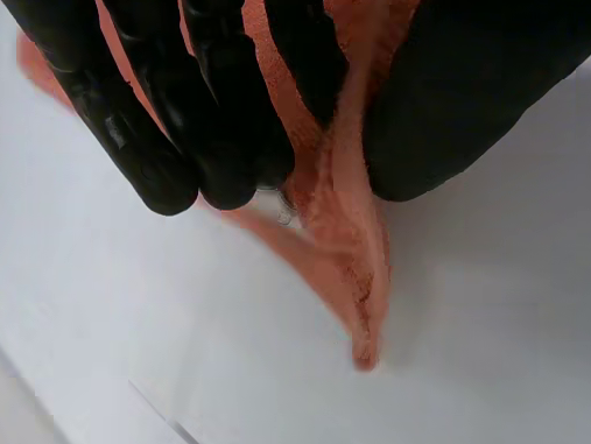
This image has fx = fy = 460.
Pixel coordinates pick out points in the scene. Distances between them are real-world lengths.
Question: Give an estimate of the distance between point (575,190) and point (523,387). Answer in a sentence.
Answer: I'd say 2.1 inches.

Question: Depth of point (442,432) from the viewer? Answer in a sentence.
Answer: I'd say 5.3 inches.

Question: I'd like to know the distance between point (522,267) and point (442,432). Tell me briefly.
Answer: Straight line: 2.1 inches.

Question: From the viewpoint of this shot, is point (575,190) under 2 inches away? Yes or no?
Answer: no

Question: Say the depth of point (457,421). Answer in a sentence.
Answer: I'd estimate 5.2 inches.

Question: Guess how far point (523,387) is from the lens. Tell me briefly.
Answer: About 4.9 inches from the camera.

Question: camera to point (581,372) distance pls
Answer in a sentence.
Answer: I'd say 4.7 inches.

